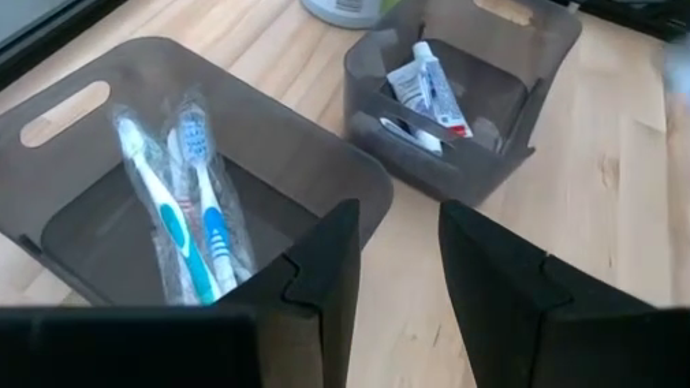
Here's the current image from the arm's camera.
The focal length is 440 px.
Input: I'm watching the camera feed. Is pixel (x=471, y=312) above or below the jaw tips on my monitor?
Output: below
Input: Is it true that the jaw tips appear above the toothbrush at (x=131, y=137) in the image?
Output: no
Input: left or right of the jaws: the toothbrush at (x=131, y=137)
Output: left
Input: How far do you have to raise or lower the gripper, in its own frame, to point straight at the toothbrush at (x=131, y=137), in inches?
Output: 1.3 inches down
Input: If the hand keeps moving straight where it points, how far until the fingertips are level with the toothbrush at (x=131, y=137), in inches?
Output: roughly 6.3 inches
